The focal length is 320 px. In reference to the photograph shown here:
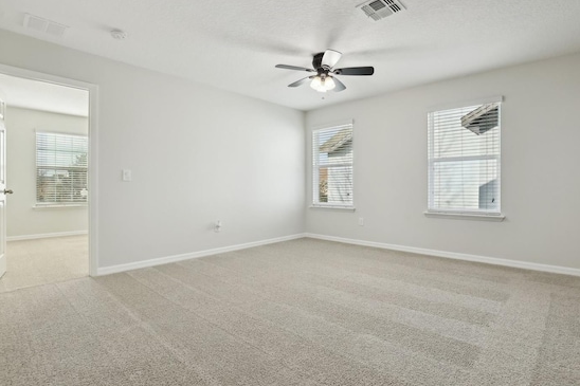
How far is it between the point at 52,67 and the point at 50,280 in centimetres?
230

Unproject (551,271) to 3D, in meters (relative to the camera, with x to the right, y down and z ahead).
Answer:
(3.08, 0.92, 3.60)

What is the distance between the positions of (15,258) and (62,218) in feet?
7.82

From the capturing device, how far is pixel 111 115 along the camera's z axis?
12.5 ft

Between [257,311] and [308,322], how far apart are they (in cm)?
46

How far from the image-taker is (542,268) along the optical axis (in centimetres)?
367

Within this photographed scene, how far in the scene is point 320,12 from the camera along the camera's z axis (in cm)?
268

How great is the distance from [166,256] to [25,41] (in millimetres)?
2769

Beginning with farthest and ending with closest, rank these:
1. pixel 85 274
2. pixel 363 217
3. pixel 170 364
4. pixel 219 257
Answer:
pixel 363 217
pixel 219 257
pixel 85 274
pixel 170 364

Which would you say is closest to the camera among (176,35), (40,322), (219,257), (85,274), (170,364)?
(170,364)

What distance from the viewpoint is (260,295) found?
297 centimetres

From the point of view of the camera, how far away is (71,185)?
6980 millimetres

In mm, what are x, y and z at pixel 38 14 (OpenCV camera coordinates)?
(-2199, -1569, 2841)

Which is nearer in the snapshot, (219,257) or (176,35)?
(176,35)

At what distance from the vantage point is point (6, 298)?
300cm

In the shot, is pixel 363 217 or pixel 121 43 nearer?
pixel 121 43

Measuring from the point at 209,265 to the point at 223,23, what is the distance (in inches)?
109

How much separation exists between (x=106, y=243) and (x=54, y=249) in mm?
2342

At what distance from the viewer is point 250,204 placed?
5.32 m

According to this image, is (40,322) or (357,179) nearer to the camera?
(40,322)

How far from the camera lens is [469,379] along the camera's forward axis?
165cm

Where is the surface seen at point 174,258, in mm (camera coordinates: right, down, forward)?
(-1556, 884, 4348)

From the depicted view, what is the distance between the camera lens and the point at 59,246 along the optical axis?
554 cm
